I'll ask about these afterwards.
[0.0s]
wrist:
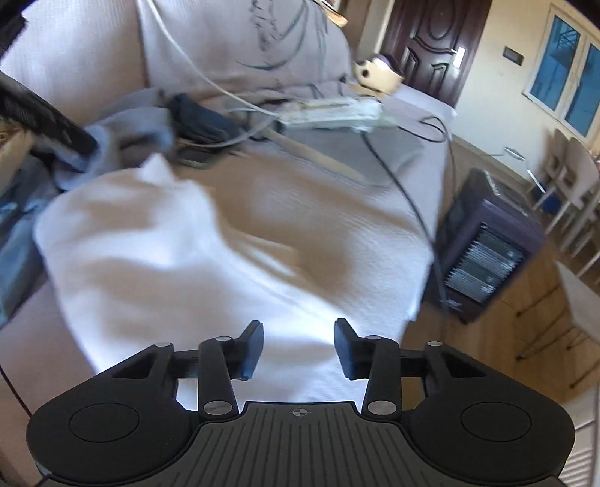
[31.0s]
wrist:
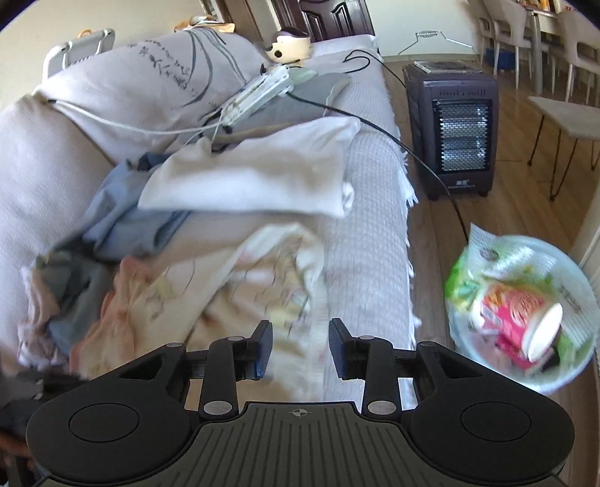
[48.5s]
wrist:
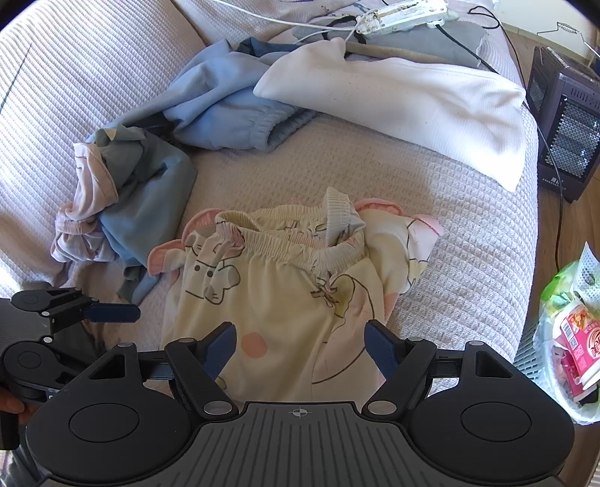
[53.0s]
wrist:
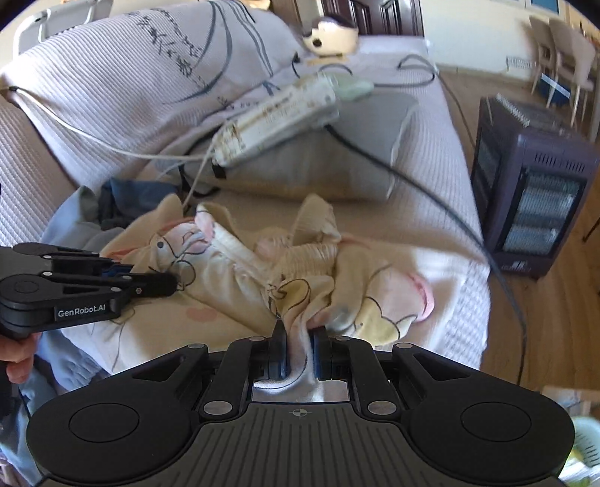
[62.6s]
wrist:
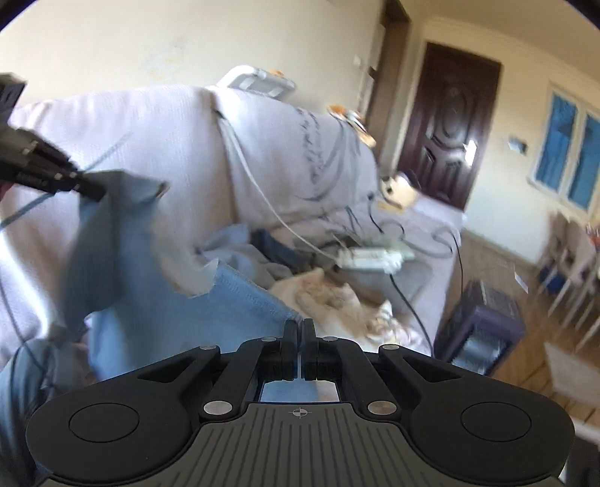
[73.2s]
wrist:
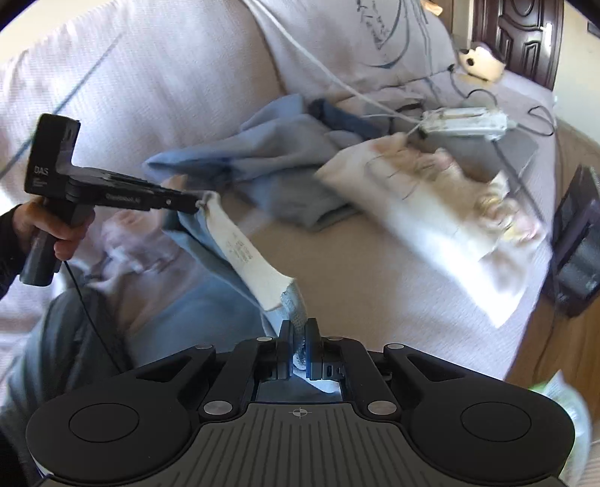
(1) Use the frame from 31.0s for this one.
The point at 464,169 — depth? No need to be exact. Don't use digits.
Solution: seven hundred thirty-six millimetres
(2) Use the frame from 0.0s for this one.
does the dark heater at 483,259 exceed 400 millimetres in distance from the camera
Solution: yes
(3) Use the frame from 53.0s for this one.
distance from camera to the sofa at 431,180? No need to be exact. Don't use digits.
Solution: three hundred six millimetres
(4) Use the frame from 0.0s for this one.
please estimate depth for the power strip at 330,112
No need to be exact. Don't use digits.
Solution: four hundred thirty-nine millimetres
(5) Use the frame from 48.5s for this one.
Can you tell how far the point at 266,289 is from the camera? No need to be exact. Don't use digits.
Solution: two hundred twelve millimetres
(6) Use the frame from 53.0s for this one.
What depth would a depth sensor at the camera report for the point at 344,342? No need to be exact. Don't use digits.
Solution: ninety-three millimetres
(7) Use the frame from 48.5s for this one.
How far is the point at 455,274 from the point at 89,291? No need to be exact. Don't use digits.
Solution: four hundred sixty millimetres
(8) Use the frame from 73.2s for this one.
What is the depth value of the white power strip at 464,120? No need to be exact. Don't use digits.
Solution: four hundred twenty millimetres
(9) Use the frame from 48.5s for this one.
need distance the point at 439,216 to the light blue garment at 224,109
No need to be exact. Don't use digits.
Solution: two hundred ninety-three millimetres
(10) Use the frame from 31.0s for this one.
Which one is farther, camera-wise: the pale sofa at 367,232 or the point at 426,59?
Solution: the point at 426,59
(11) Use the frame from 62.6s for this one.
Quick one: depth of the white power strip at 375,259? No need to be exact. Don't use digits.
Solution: seven hundred twenty-four millimetres
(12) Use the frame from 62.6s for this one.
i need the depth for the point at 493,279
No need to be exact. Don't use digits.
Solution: two thousand seventy-three millimetres
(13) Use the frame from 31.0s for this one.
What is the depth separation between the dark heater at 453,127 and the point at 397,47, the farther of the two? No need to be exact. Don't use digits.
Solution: one thousand seven hundred seventeen millimetres
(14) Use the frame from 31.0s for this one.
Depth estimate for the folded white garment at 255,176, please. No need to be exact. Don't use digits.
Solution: three hundred sixteen millimetres
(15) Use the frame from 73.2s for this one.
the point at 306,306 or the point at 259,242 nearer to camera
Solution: the point at 306,306
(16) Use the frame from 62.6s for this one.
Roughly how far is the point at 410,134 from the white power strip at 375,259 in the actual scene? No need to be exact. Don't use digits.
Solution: three thousand one hundred thirty millimetres
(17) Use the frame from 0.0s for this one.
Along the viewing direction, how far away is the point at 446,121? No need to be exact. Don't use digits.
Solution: one thousand two hundred sixty-one millimetres
